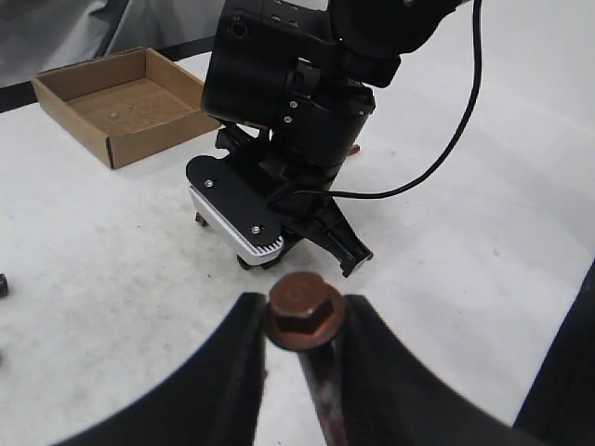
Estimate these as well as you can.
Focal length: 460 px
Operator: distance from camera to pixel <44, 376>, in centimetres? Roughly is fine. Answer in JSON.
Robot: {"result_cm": 31}
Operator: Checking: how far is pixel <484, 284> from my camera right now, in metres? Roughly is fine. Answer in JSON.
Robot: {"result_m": 0.43}
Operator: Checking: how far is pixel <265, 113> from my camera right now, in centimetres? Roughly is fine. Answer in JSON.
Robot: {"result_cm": 28}
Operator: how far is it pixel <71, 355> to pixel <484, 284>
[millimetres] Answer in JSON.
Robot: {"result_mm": 352}
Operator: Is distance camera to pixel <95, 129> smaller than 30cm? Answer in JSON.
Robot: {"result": false}
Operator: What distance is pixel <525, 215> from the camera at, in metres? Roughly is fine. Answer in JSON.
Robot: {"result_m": 0.52}
